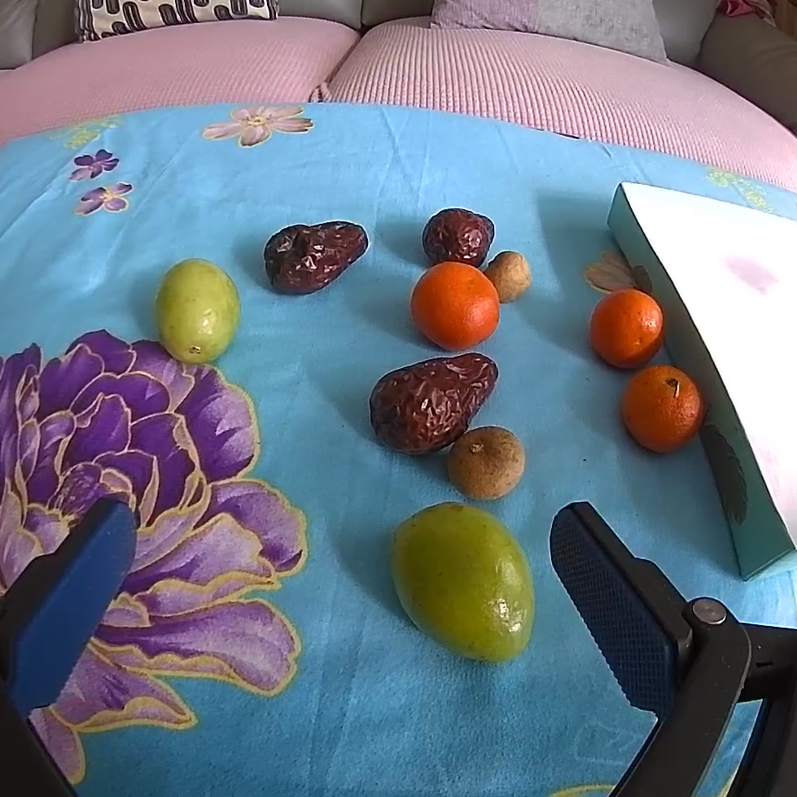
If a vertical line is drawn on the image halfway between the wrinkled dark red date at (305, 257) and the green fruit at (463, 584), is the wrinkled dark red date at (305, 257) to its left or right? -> left
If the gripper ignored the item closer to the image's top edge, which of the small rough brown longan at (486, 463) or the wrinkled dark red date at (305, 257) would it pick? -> the small rough brown longan
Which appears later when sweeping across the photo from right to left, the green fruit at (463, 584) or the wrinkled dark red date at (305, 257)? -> the wrinkled dark red date
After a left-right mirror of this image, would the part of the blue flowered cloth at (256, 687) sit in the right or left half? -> right
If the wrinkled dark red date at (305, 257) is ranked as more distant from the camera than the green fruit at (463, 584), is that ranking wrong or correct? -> correct
